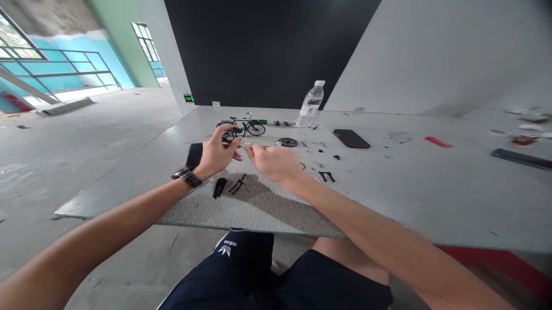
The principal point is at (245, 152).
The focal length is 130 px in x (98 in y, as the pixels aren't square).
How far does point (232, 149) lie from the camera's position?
0.992 ft

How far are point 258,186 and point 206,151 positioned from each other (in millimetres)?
161

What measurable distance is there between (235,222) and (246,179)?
0.398 ft

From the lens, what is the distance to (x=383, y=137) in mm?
545

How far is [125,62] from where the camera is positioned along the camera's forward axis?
12.273ft

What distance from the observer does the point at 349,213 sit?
0.207 metres

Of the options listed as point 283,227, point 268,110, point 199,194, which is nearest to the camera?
point 283,227

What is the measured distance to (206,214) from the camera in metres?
0.258

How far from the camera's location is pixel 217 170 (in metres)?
0.277

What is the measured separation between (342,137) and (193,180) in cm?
56.3

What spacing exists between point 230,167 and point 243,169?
3.7cm

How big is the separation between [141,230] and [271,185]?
26.4cm

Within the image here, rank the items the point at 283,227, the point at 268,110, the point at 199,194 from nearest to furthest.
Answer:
the point at 283,227 → the point at 199,194 → the point at 268,110

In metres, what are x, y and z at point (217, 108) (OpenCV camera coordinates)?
(-0.176, -0.364, 0.838)

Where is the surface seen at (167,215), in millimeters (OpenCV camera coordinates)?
(-152, 160, 257)

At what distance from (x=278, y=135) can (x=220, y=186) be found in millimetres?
343

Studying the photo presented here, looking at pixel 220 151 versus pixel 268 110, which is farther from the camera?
pixel 268 110

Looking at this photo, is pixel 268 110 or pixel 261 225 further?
pixel 268 110

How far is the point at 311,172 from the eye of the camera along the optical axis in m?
0.356

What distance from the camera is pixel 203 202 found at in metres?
0.279

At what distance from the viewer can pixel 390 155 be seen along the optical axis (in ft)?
1.432

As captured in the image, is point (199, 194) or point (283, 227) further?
point (199, 194)

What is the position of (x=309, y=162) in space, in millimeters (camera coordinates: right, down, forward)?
(184, 39, 391)
